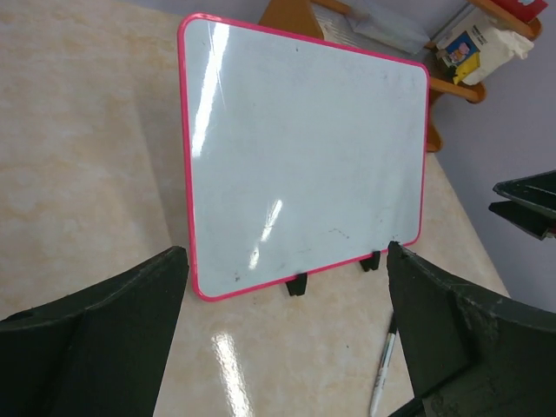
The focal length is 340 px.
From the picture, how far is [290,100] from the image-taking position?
15.75 inches

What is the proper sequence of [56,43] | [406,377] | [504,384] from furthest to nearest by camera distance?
[406,377] → [56,43] → [504,384]

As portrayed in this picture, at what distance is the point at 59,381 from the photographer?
68mm

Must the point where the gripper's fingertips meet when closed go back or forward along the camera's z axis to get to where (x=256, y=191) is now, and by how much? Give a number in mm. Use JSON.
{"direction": "forward", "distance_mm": 243}

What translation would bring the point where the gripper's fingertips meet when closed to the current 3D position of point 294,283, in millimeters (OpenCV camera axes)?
(15, 79, 298)

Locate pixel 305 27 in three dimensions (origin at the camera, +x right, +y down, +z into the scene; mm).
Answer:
(33, -259, 480)

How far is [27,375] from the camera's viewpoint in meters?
0.061

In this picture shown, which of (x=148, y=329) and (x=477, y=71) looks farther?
(x=477, y=71)

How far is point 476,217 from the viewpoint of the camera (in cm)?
83.8

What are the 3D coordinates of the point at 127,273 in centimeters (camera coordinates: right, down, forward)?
(-5.0, 2.1, 10.8)

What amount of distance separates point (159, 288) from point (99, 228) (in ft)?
0.989

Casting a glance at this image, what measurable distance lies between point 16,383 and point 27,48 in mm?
513

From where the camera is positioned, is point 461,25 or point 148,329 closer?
point 148,329

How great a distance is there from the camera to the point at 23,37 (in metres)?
0.427

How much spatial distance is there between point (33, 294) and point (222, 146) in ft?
0.755

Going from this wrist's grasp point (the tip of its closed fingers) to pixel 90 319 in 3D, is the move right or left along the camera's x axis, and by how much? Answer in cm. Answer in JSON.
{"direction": "left", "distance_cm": 4.6}

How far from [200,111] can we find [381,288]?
1.300 ft

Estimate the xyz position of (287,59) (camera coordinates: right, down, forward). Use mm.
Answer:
(5, -172, 388)

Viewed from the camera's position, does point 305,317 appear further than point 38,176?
Yes

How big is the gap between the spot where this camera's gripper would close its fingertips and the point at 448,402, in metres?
0.081

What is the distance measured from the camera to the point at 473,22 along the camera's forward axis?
63.0cm

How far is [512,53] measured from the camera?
0.628 m

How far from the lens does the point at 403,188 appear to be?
0.557 m

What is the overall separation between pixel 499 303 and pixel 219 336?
35.2 cm

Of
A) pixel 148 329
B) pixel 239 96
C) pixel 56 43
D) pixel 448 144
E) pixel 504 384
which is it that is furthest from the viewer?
pixel 448 144

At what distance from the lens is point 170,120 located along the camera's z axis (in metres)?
0.487

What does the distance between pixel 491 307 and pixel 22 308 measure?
1.229ft
